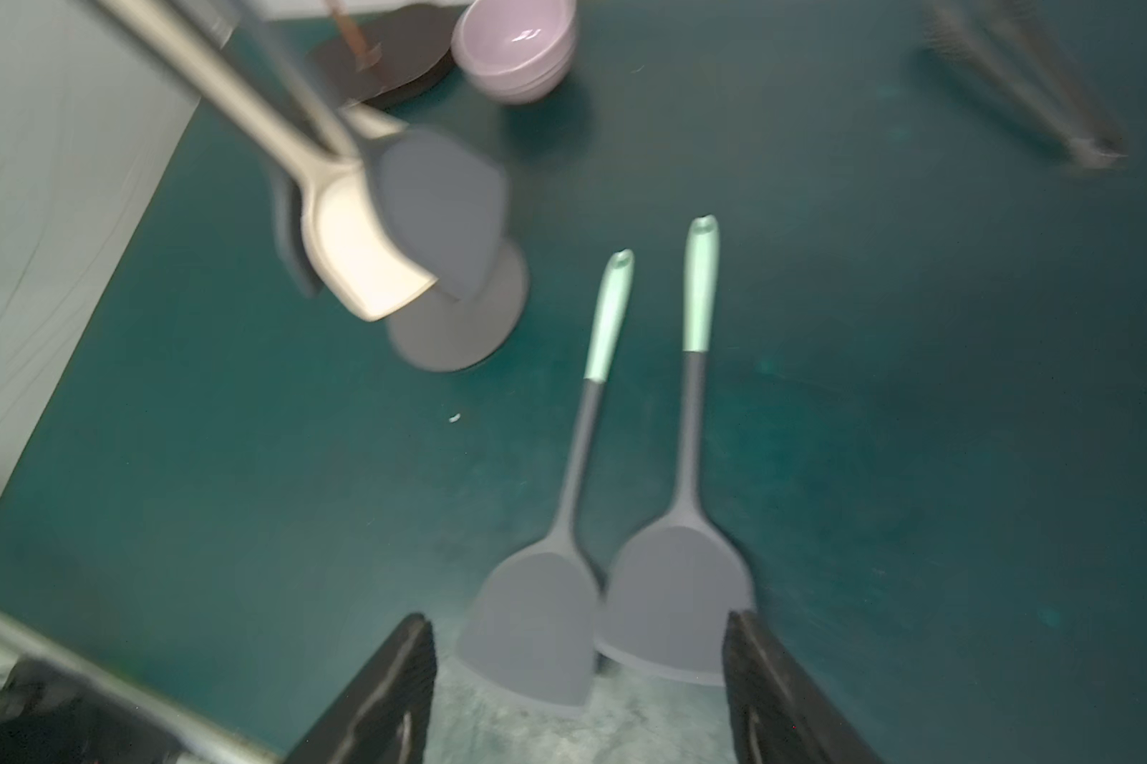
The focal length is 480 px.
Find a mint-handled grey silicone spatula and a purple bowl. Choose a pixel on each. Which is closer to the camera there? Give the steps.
Mint-handled grey silicone spatula: pixel (677, 579), depth ~ 31.5 cm
Purple bowl: pixel (515, 33), depth ~ 50.3 cm
Depths: 31.5 < 50.3
Closer to the camera: mint-handled grey silicone spatula
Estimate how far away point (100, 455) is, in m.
0.50
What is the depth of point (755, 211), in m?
0.42
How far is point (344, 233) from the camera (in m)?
0.30
